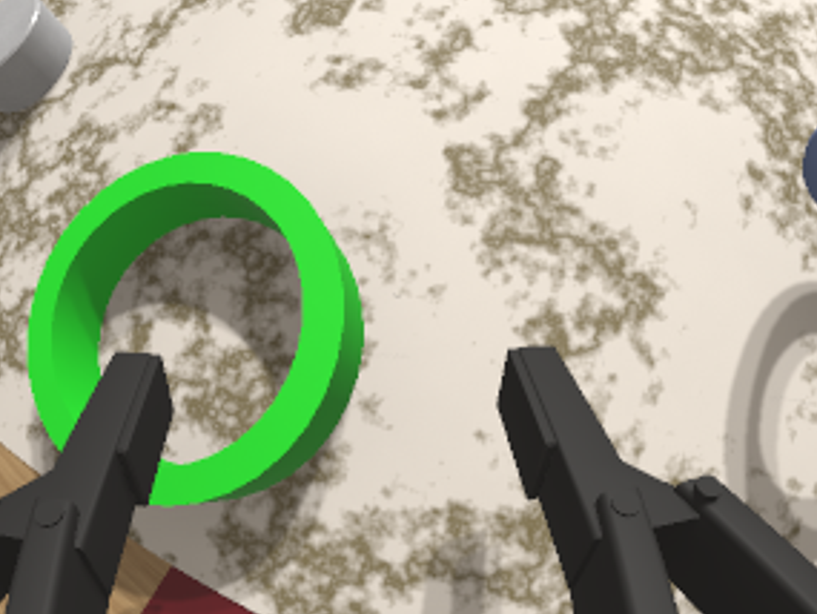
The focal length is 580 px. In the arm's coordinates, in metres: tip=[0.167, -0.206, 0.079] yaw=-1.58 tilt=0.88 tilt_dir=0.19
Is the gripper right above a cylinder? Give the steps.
Cylinder: at (15, 53)
Spot straight below the gripper: (371, 403)
Offset right in the picture: about -0.134 m
Offset up in the picture: about 0.133 m
Picture right, in the arm's axes = (cos(yaw), sin(yaw)) = (cos(-1.58), sin(-1.58)) = (-0.009, -1.000)
Picture up, in the arm's axes = (-sin(yaw), cos(yaw)) = (1.000, -0.009)
Move = offset right * picture right + offset up * picture up = -0.134 * (-0.009, -1.000) + 0.133 * (1.000, -0.009) = (0.134, 0.133) m
Target = tip + move = (0.167, -0.206) + (0.134, 0.133) = (0.301, -0.073) m
Length of the move = sqrt(0.134^2 + 0.133^2) = 0.189 m
Lined up (within 0.02 m)? 0.189 >= 0.02, so no
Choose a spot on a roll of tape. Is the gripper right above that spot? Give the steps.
Roll of tape: at (124, 239)
Spot straight below the gripper: (371, 403)
Offset right in the picture: about -0.073 m
Offset up in the picture: about 0.050 m
Picture right, in the arm's axes = (cos(yaw), sin(yaw)) = (cos(-1.58), sin(-1.58)) = (-0.009, -1.000)
Picture up, in the arm's axes = (-sin(yaw), cos(yaw)) = (1.000, -0.009)
Move = offset right * picture right + offset up * picture up = -0.073 * (-0.009, -1.000) + 0.050 * (1.000, -0.009) = (0.051, 0.073) m
Target = tip + move = (0.167, -0.206) + (0.051, 0.073) = (0.218, -0.133) m
Length of the move = sqrt(0.051^2 + 0.073^2) = 0.089 m
Lined up (within 0.02 m)? 0.089 >= 0.02, so no
